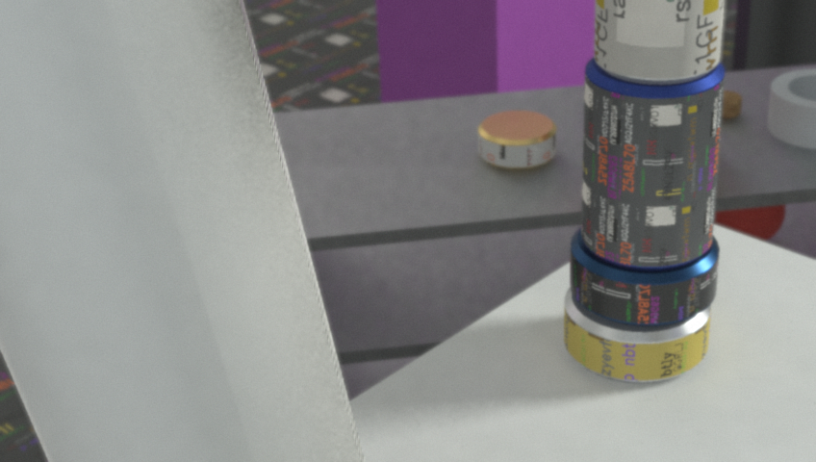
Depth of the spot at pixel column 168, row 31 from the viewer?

264 mm

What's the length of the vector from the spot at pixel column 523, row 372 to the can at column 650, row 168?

151 mm

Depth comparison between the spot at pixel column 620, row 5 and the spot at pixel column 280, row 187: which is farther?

The spot at pixel column 620, row 5

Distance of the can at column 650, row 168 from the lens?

717 mm

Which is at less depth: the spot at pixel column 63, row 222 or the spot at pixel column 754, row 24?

The spot at pixel column 63, row 222

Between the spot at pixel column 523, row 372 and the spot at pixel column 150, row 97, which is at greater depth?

The spot at pixel column 523, row 372

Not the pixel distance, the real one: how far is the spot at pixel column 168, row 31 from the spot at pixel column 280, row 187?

53 mm

